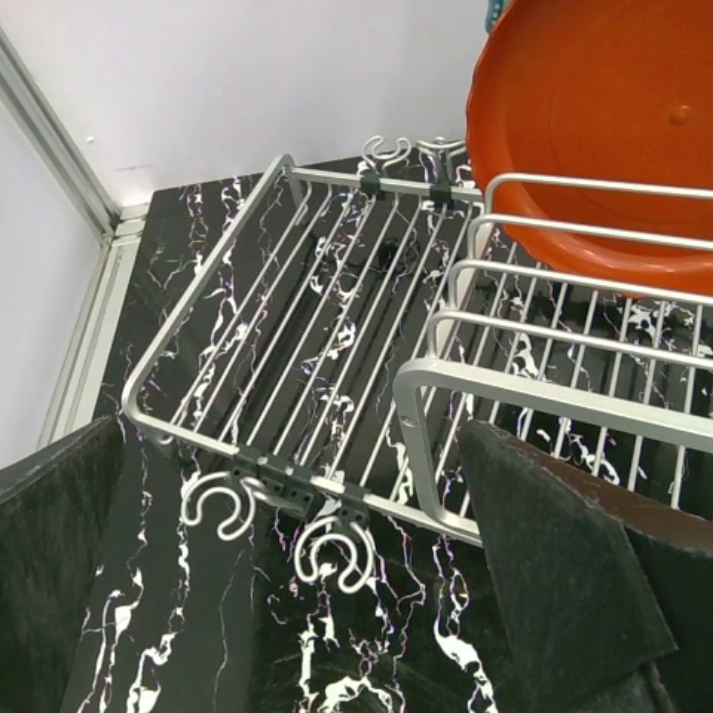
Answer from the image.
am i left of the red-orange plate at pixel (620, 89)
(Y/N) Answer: Y.
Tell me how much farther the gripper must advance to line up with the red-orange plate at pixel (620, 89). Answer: Around 17.1cm.
